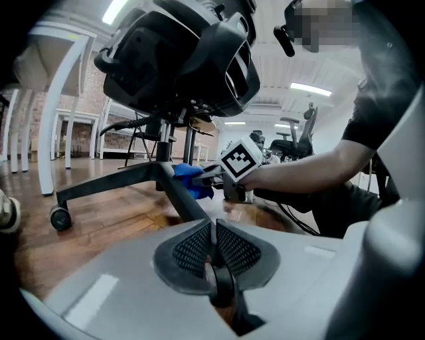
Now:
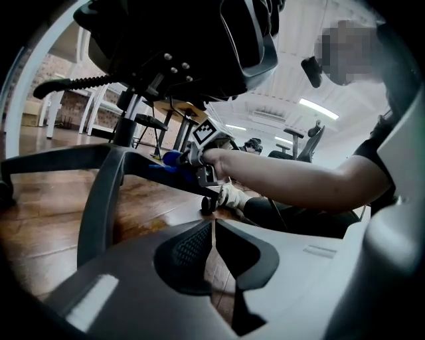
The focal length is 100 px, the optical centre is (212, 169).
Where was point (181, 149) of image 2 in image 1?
[190, 155]
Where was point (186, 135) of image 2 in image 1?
[191, 141]
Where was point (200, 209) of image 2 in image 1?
[223, 198]
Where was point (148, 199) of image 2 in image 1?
hidden
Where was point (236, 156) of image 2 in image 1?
moved
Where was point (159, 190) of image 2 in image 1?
hidden
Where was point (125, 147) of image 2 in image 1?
[166, 161]
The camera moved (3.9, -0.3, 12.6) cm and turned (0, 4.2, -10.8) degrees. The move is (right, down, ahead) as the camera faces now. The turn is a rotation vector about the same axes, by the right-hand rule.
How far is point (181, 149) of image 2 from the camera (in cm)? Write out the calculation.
Same point in image 1: (190, 155)
Lens distortion: small
Without the rotation = (190, 155) rotated by (0, -4.2, 10.8) degrees = (185, 150)
Disparity in x = 185 - 181 = 4 px, too small to triangulate
Estimated depth ≈ 165.0 cm
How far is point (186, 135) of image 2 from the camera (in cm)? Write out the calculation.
Same point in image 1: (191, 141)
Lens distortion: small
Without the rotation = (191, 141) rotated by (0, -4.2, 10.8) degrees = (189, 136)
Disparity in x = 189 - 186 = 3 px, too small to triangulate
Estimated depth ≈ 163.4 cm
